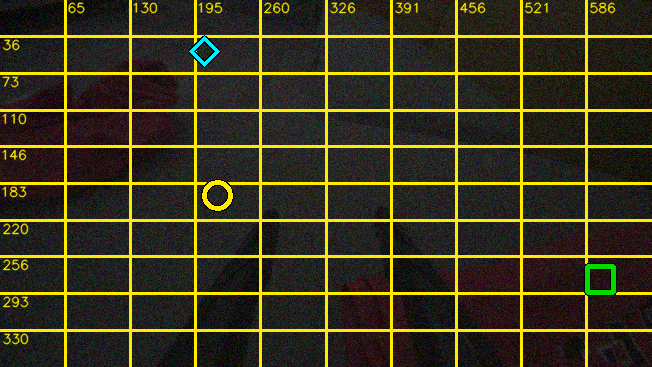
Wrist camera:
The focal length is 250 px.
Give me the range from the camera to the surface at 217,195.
about 20.2 cm
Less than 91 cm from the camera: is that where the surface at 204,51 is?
nope
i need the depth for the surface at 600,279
about 17.7 cm
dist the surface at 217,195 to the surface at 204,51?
about 191.0 cm
